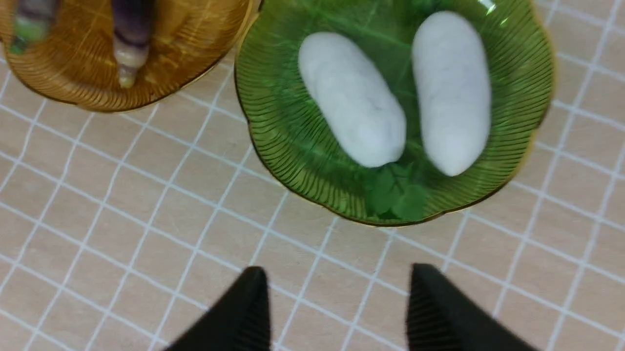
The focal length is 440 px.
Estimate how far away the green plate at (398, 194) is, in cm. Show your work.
Actual size: about 23.7 cm
Edges: (244, 112), (546, 112)
Apparent size = 546 - 244 = 302 px
Distance = focal length * actual size / apparent size = 440 * 23.7 / 302 = 34.5 cm
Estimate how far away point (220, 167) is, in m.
0.381
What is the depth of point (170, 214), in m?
0.377
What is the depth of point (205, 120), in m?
0.388
